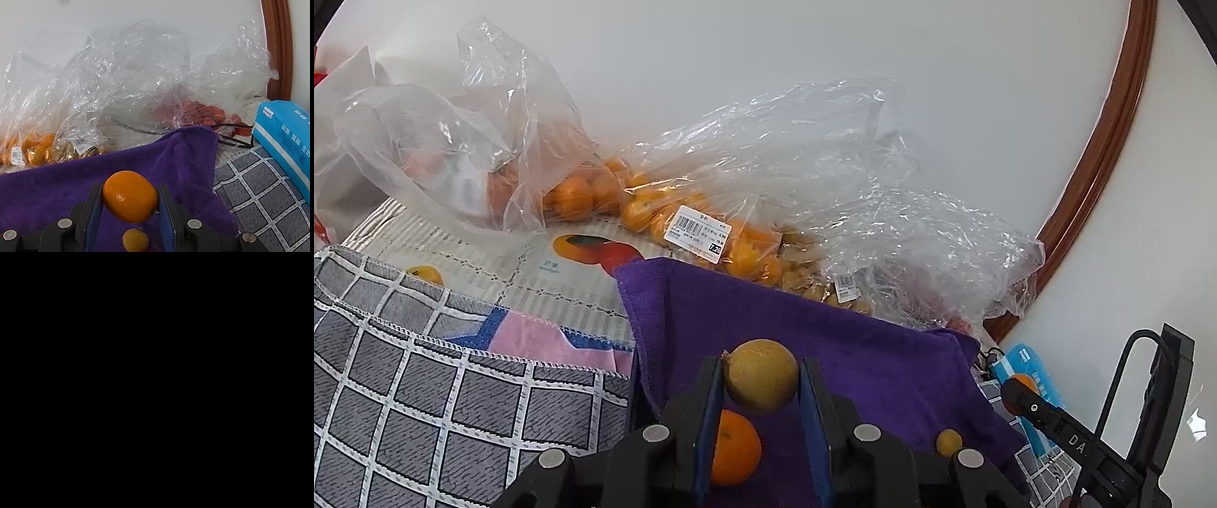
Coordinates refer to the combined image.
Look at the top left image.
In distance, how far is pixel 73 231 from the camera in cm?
6.5

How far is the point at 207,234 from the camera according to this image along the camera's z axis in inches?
2.65

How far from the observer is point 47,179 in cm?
23.3

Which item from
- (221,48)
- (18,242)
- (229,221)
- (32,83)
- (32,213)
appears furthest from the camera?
(221,48)

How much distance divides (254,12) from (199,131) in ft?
1.213

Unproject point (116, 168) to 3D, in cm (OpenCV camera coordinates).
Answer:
(-5.1, 5.7, 24.1)

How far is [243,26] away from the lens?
0.978 feet

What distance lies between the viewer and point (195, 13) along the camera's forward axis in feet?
1.113

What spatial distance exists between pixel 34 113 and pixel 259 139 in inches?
15.27

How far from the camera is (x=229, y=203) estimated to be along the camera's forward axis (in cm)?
18.6

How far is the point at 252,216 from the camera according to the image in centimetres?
16.3

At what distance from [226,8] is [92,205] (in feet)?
1.483

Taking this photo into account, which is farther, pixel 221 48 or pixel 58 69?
pixel 221 48

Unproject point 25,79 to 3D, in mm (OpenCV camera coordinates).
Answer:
(-227, -89, 265)

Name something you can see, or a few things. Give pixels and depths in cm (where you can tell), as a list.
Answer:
- small pale yellow fruit (135, 240): 14.3 cm
- grey checked cloth (276, 222): 14.2 cm
- blue tissue pack (303, 150)
- oval orange kumquat (129, 196): 9.7 cm

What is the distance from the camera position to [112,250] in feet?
0.495

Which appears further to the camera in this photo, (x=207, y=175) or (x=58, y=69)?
(x=58, y=69)

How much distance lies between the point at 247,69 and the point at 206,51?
108 mm
